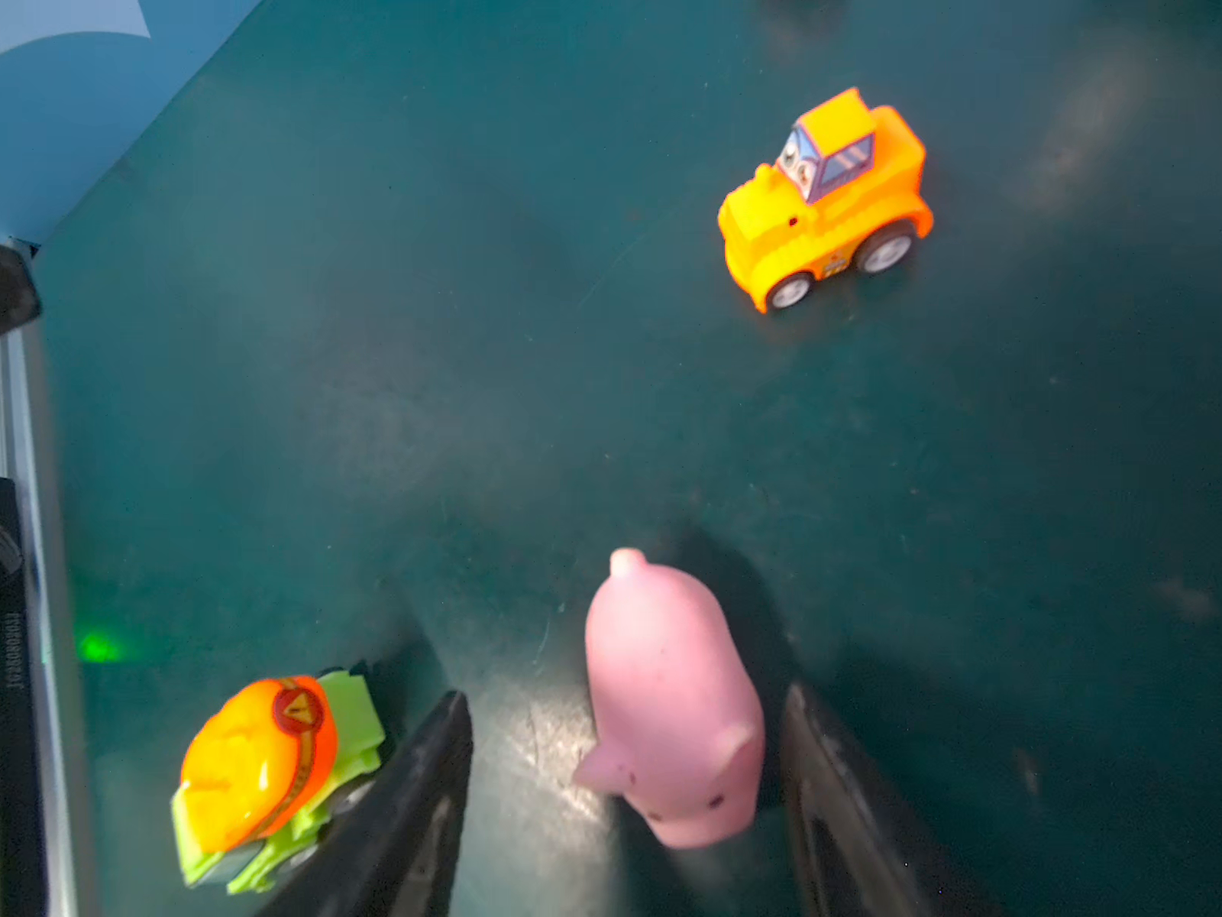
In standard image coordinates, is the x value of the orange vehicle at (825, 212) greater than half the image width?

yes

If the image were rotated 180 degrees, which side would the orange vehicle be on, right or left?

left

